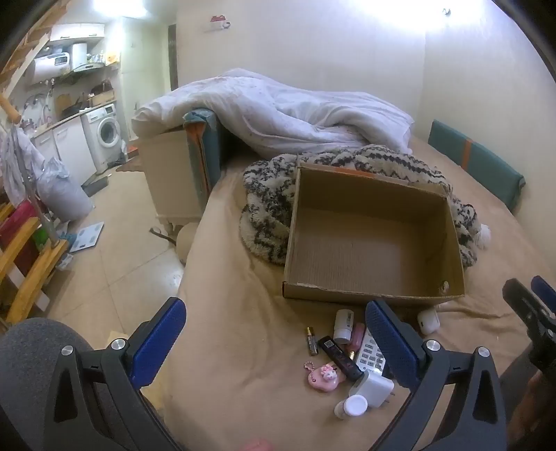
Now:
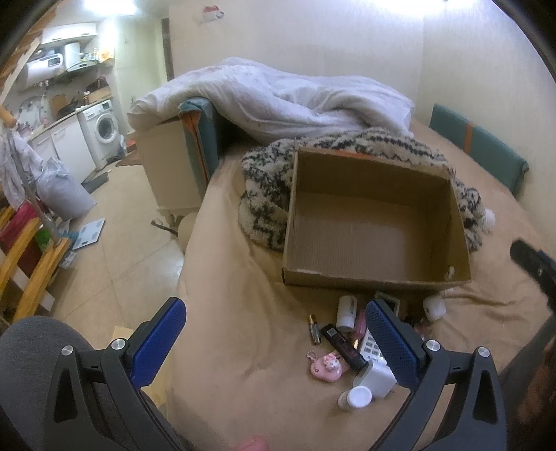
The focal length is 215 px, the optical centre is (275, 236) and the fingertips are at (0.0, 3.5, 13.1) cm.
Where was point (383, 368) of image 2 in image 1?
[378, 378]
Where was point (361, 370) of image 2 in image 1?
[356, 381]
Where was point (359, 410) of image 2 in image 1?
[355, 419]
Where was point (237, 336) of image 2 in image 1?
[236, 346]
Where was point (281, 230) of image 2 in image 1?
[281, 245]
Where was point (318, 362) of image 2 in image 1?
[316, 373]
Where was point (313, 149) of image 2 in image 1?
[314, 166]
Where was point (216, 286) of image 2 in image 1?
[216, 297]
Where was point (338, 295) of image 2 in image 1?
[336, 308]
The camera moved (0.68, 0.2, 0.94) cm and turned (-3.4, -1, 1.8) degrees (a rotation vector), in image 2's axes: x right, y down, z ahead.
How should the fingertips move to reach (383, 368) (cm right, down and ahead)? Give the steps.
Same point in image 1: (378, 378)
Lens distortion: too large to triangulate
Estimated depth ≈ 19.2 cm
Right of the camera ≈ 12.6 cm
Down from the camera ≈ 15.4 cm
From the fingertips = (right, down, depth) − fingertips = (12.6, 15.4, 19.2) − (0.0, 3.5, 13.1) = (12.6, 11.9, 6.1) cm
Between the fingers? no
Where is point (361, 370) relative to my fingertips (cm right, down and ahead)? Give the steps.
Same point in image 1: (356, 381)
Lens distortion: too large to triangulate
Estimated depth ≈ 21.4 cm
Right of the camera ≈ 10.7 cm
Down from the camera ≈ 16.8 cm
From the fingertips = (right, down, depth) − fingertips = (10.7, 16.8, 21.4) − (0.0, 3.5, 13.1) = (10.7, 13.3, 8.3) cm
Between the fingers? no
